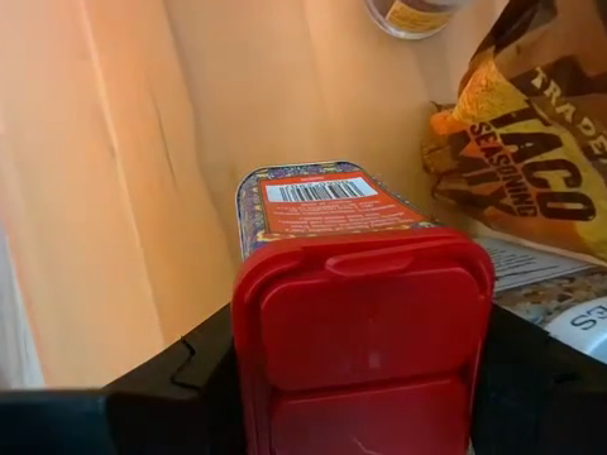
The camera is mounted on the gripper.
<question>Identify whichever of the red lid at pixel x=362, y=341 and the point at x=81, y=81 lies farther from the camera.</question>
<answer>the point at x=81, y=81</answer>
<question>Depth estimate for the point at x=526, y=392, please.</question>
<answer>6.6 cm</answer>
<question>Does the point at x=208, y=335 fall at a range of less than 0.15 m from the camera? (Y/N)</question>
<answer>Y</answer>
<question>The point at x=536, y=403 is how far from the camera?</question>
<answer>6.3 cm</answer>
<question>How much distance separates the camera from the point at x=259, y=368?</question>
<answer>6.9 cm</answer>
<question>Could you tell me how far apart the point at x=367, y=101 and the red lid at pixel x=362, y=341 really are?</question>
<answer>12.8 cm</answer>
